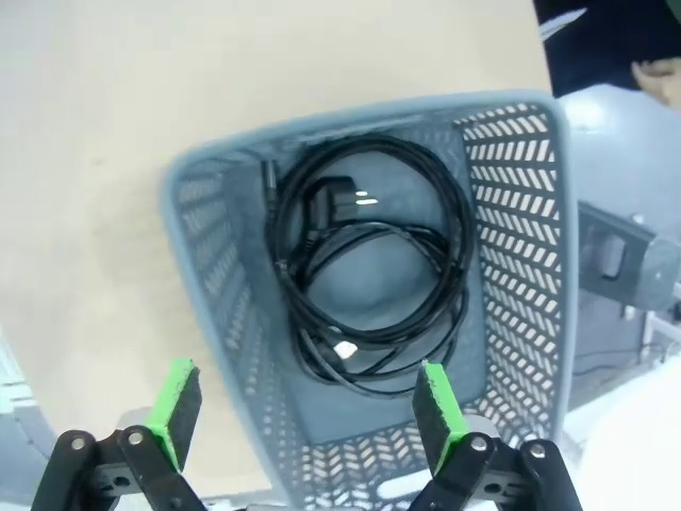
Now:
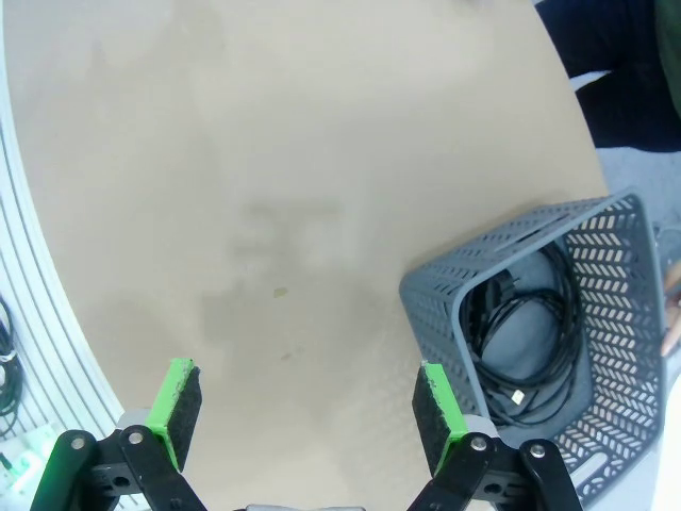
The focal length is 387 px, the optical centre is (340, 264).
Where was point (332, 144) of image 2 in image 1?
[178, 13]
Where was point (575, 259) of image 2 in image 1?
[477, 199]
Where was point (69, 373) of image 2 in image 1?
out of view
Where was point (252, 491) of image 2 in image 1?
[64, 372]
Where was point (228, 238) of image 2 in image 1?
[62, 104]
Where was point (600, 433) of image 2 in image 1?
hidden
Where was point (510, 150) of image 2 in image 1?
[408, 44]
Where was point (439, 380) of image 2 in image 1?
on the gripper
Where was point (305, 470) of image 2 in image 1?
[110, 363]
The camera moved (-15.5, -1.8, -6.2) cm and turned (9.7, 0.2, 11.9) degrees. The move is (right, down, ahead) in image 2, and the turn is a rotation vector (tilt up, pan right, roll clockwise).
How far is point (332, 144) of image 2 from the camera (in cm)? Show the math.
In image 1: (178, 13)
Lens distortion: too large to triangulate
Depth ~ 32.9 cm
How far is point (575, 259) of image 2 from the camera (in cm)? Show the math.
In image 1: (477, 199)
Lens distortion: too large to triangulate
Depth ~ 37.6 cm
